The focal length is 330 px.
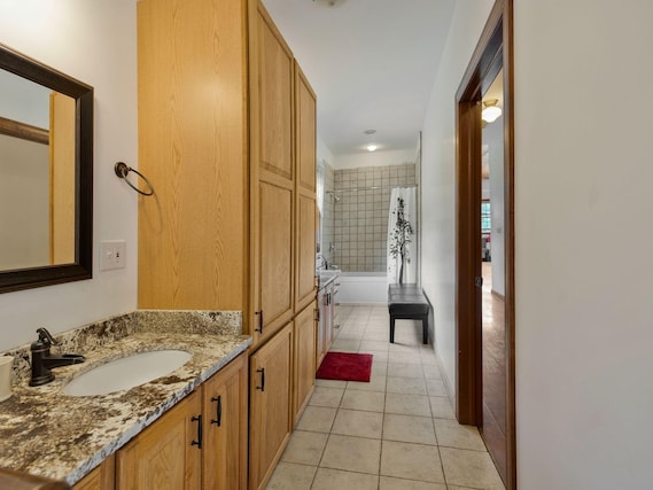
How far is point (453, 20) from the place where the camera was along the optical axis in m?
2.31

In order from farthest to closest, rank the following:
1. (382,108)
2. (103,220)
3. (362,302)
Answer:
(362,302), (382,108), (103,220)

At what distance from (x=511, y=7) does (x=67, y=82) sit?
5.37 ft

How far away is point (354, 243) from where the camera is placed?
246 inches

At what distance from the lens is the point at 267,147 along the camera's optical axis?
5.20 feet

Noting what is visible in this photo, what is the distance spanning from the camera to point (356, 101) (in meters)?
3.75

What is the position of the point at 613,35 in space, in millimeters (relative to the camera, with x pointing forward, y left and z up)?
(686, -594, 435)

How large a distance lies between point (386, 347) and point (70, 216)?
3.26 metres

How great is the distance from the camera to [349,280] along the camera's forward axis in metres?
5.84

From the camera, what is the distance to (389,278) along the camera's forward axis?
5.58 m

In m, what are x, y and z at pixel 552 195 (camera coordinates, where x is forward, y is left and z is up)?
(0.95, -0.65, 0.14)

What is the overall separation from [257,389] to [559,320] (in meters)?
1.18

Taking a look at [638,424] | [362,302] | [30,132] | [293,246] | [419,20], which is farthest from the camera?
[362,302]

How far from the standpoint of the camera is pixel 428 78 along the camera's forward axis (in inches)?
128

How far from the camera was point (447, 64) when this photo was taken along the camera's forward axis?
2.62 m

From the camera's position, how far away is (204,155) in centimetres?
140

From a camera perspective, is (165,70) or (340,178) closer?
(165,70)

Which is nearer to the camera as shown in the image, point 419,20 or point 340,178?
point 419,20

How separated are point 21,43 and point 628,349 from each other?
181 centimetres

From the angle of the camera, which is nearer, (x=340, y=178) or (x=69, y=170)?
(x=69, y=170)

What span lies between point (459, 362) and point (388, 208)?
4.16 metres

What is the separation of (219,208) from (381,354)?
2.70m

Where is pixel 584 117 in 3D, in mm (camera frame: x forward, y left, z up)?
(791, -617, 305)
